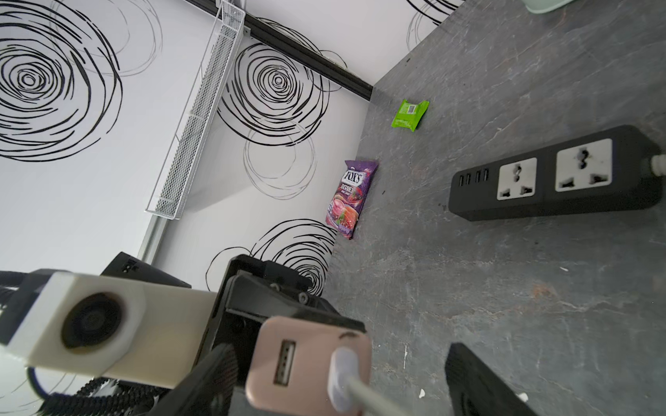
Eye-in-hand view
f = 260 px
the point at (245, 211) or the point at (353, 8) nearer to camera
Comparing the point at (245, 211) and the point at (353, 8), the smaller distance from the camera belongs to the point at (353, 8).

Which object, the point at (129, 248) or the point at (585, 13), has more distance to the camera?
Out of the point at (129, 248) and the point at (585, 13), the one further from the camera is the point at (129, 248).

how far apart the point at (328, 334) and the point at (353, 8)
Between the point at (328, 334) and the point at (353, 8), the distance is 65.2 centimetres.

How far is the point at (469, 197) from me, looking through this camera?
The scene depth at the point at (469, 197) is 28.1 centimetres.

closest to cam between the point at (328, 334) and the point at (199, 30)?
Of the point at (328, 334) and the point at (199, 30), the lower depth value goes to the point at (328, 334).

